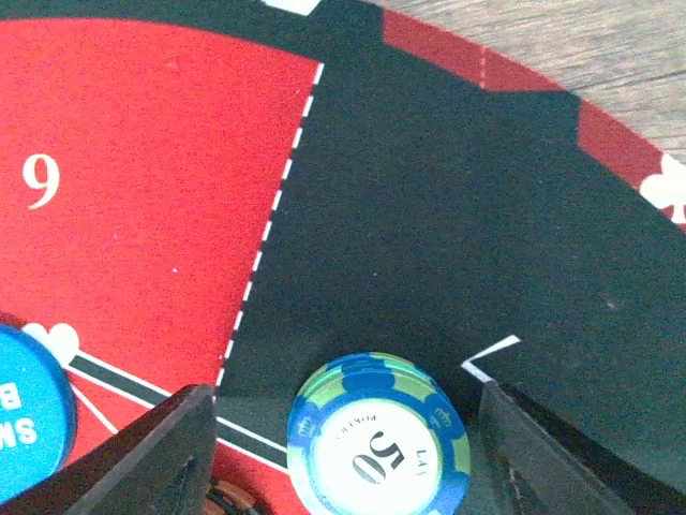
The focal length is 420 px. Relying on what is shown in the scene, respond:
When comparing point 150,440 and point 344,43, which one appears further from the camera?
point 344,43

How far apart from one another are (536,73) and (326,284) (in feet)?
0.22

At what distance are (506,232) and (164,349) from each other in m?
0.09

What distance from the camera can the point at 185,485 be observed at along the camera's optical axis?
0.08 m

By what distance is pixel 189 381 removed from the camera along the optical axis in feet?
0.34

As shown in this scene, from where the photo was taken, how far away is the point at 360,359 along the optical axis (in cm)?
9.5

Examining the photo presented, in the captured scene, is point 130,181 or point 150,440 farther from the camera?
point 130,181

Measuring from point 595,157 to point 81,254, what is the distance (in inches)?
4.84

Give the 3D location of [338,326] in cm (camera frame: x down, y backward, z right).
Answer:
(1.6, -9.9, -0.1)

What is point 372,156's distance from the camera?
95 millimetres

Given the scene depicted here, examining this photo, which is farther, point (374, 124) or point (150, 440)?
point (374, 124)

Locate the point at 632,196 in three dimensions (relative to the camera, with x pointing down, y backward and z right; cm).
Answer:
(-1.3, -9.0, 6.3)

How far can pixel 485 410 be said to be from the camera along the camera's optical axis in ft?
0.30

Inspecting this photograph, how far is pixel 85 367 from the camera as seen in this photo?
0.348 ft

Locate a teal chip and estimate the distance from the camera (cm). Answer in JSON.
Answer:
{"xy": [377, 440], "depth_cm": 8.9}

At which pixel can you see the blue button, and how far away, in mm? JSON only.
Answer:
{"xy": [27, 429], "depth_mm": 105}

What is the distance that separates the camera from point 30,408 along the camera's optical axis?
0.10 metres

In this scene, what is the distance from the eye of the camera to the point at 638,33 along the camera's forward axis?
89mm

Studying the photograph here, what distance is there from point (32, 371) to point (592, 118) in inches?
5.71
